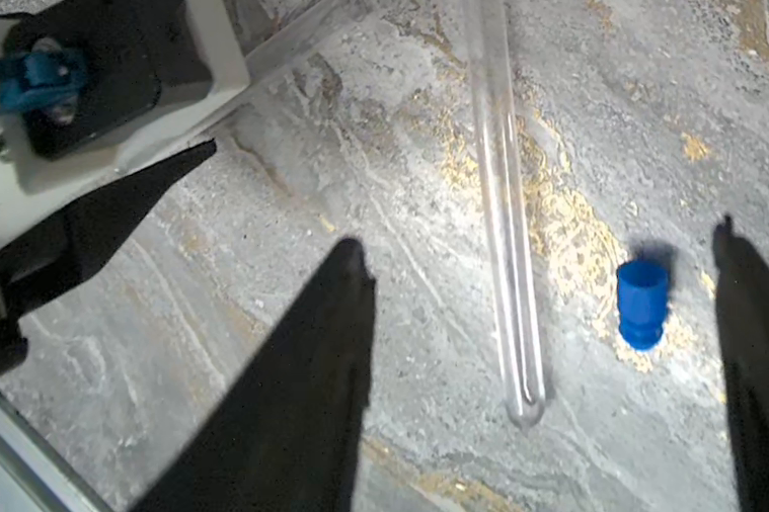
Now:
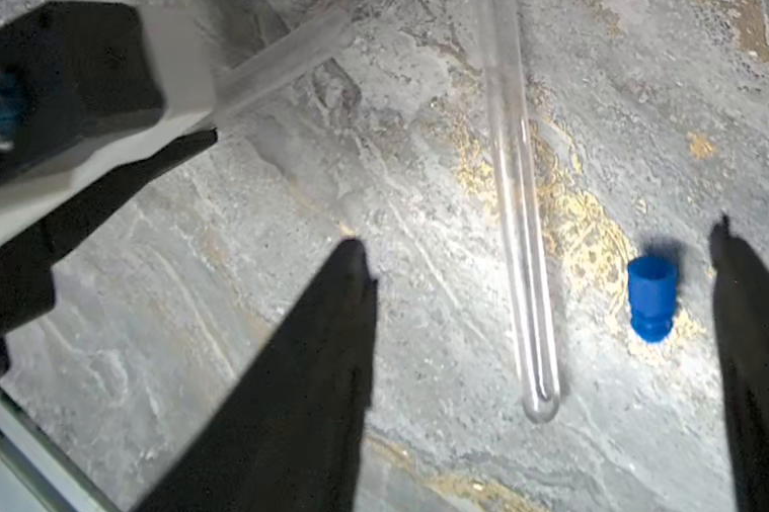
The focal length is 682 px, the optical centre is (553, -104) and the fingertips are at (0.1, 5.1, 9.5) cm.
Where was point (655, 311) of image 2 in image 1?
[644, 318]
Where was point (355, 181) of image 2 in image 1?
[335, 174]
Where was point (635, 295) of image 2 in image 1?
[624, 301]
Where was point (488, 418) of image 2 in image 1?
[471, 418]
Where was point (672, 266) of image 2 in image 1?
[663, 271]
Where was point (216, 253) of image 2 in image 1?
[193, 242]
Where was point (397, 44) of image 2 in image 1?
[380, 32]
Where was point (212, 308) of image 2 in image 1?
[190, 297]
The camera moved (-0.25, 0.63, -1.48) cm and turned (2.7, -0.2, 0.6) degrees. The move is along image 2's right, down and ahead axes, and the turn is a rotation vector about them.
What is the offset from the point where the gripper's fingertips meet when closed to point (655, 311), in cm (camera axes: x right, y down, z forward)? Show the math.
Match in image 1: (644, 318)
Lens distortion: small
Corrected for the turn = (644, 318) rotated by (-2.7, 0.2, -0.6) degrees = (654, 363)
Shift in y = 363 − 311 = 52 px
Pixels from centre = 363 − (-104) = 467 px
Depth = (focal length × move down − pixels from centre × move ahead) ÷ shift = (682 × 0.63 − 467 × (-1.48)) ÷ 52 = (429.66 − (-691.16)) ÷ 52 = 1120.82 ÷ 52 = 21.6 cm
Right of the camera ≈ 3.2 cm
Down from the camera ≈ 12.3 cm
From the fingertips = (right, down, depth) − fingertips = (3.2, 12.3, 21.6) − (0.1, 5.1, 9.5) = (3.1, 7.2, 12.1) cm
Between the fingers? no
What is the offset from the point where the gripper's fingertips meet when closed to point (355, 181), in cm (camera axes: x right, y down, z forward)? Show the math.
Match in image 1: (335, 174)
Lens distortion: small
Corrected for the turn = (335, 174) rotated by (-2.7, 0.2, -0.6) degrees = (336, 214)
Shift in y = 214 − 181 = 33 px
Pixels from centre = 214 − (-104) = 318 px
Depth = (focal length × move down − pixels from centre × move ahead) ÷ shift = (682 × 0.63 − 318 × (-1.48)) ÷ 33 = (429.66 − (-470.64)) ÷ 33 = 900.3 ÷ 33 = 27.3 cm
Right of the camera ≈ -7.9 cm
Down from the camera ≈ 10.7 cm
From the fingertips = (right, down, depth) − fingertips = (-7.9, 10.7, 27.3) − (0.1, 5.1, 9.5) = (-8.0, 5.6, 17.8) cm
Between the fingers? no
